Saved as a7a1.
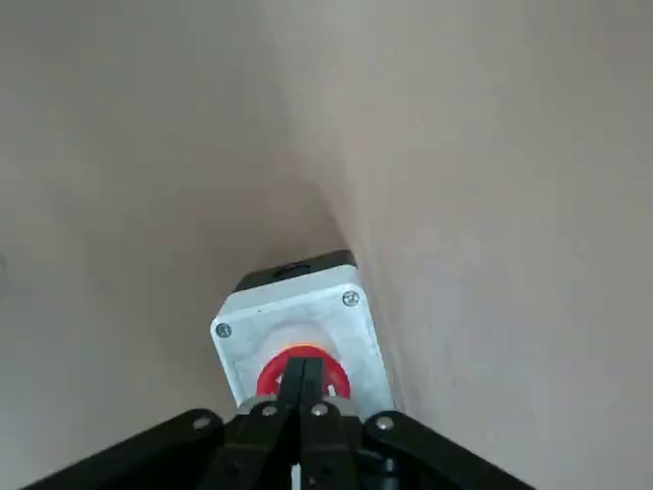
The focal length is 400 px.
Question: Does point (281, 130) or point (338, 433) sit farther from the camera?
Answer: point (281, 130)

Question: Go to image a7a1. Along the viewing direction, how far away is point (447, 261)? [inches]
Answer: roughly 9.1 in

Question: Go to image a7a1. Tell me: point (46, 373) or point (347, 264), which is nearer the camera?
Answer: point (347, 264)

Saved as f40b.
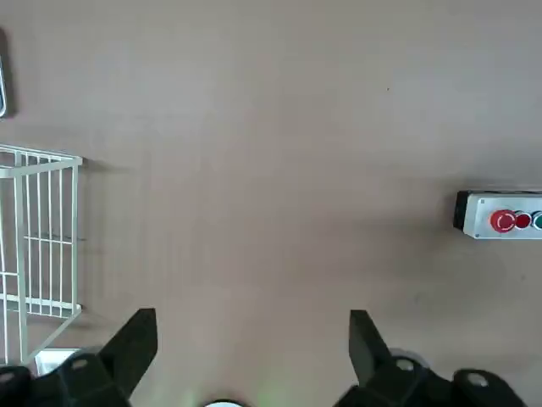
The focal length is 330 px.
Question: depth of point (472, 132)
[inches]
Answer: roughly 22.4 in

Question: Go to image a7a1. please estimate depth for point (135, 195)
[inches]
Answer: roughly 8.9 in

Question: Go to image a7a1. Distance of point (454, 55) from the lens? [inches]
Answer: roughly 8.1 in

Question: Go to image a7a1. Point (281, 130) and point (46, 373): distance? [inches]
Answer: roughly 8.5 in

